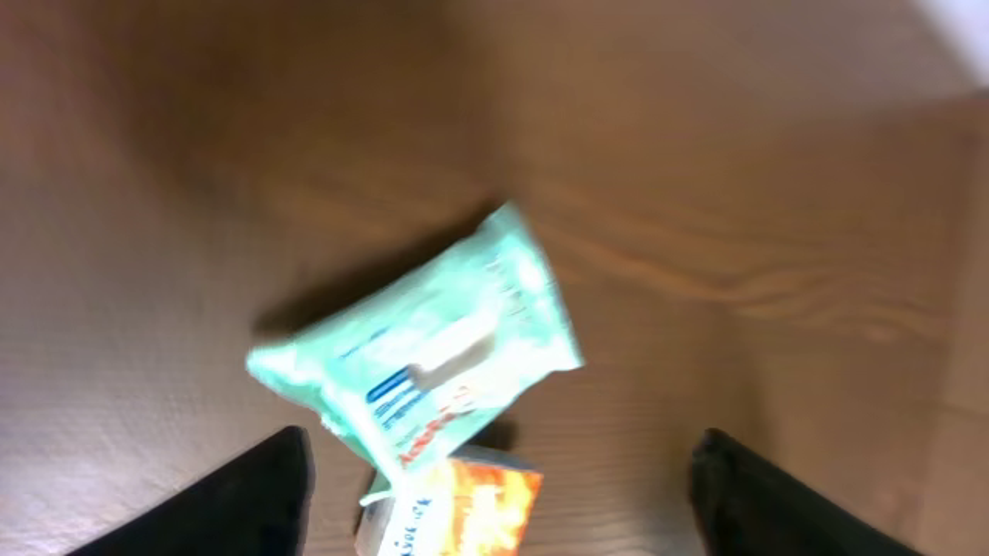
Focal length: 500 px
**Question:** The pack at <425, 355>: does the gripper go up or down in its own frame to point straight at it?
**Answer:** down

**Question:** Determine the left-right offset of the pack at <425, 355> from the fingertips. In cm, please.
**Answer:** 2.7 to the left

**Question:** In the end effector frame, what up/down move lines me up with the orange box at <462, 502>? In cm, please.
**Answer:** 10.4 down

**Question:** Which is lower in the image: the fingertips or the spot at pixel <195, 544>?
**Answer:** the spot at pixel <195, 544>

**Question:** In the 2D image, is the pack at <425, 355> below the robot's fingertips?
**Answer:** no

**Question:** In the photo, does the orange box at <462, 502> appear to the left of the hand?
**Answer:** yes

